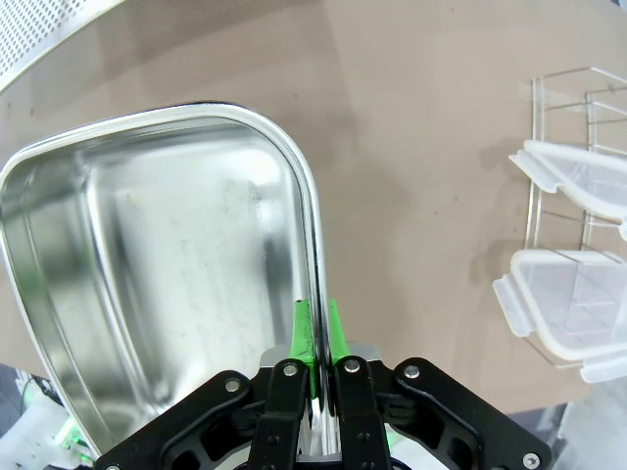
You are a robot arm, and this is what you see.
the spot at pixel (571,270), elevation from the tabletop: 4.7 centimeters
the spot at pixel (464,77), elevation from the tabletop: 0.0 centimeters
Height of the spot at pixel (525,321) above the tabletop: 11.8 centimeters
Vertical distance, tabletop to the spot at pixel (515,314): 10.8 centimeters
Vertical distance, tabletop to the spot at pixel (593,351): 15.6 centimeters
